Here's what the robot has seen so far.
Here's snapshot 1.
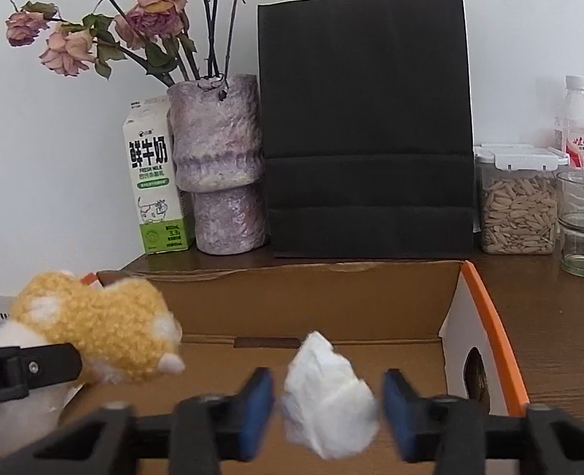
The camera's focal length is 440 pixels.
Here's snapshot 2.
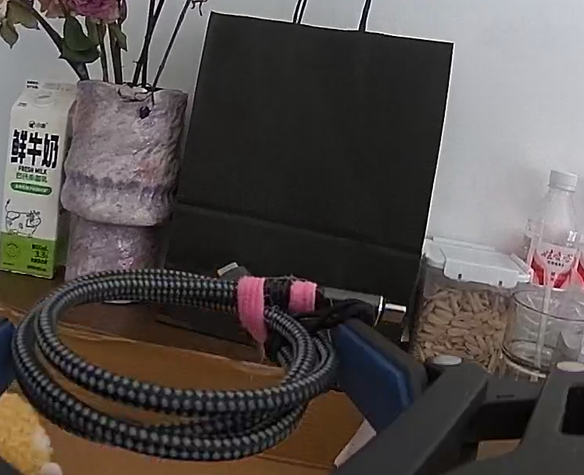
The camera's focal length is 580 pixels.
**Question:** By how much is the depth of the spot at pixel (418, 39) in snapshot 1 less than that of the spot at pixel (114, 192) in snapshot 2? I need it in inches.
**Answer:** 5.5

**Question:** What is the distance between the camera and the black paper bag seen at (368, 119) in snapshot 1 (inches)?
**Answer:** 19.4

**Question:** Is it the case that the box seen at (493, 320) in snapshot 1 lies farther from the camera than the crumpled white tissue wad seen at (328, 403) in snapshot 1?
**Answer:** Yep.

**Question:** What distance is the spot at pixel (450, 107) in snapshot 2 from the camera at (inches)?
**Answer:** 24.9

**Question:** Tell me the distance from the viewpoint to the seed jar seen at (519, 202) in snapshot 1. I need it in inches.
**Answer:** 18.3

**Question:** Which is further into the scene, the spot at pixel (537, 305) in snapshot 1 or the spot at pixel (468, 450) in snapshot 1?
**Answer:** spot at pixel (537, 305) in snapshot 1

